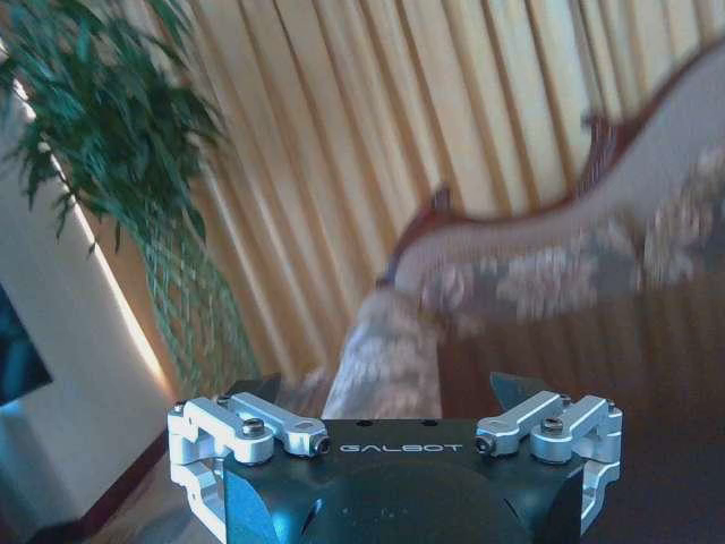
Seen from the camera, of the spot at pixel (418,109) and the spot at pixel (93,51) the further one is the spot at pixel (418,109).
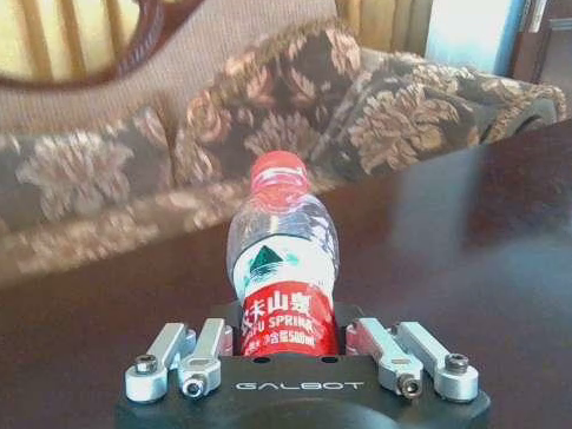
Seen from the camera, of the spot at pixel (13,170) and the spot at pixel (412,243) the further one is the spot at pixel (13,170).
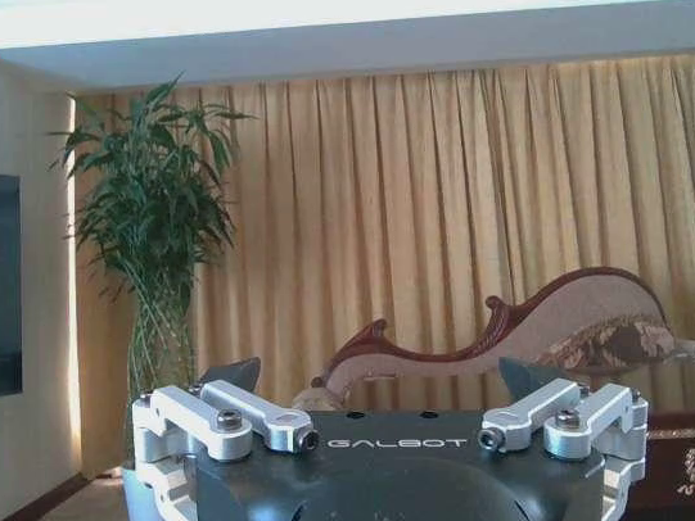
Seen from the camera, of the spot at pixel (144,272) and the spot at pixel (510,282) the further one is the spot at pixel (510,282).
